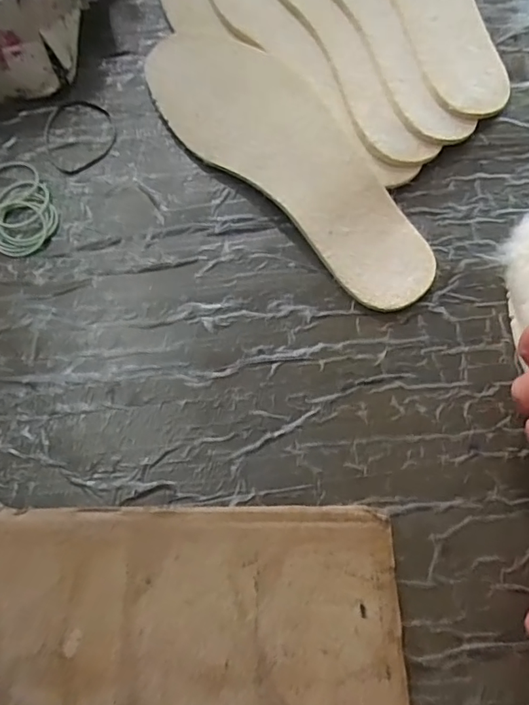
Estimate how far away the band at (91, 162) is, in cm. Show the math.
Edges: (74, 100), (74, 175)
Physical size ~ 5.7 cm
Size in the image = 175 - 100 = 75 px
Focal length ~ 520 px
Distance = focal length * physical size / size in the image = 520 * 5.7 / 75 = 39.5 cm
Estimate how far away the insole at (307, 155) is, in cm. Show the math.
Edges: (157, 44), (430, 287)
Physical size ~ 26.6 cm
Size in the image = sqrt((430 - 157)**2 + (287 - 44)**2) = 365 px
Distance = focal length * physical size / size in the image = 520 * 26.6 / 365 = 37.9 cm
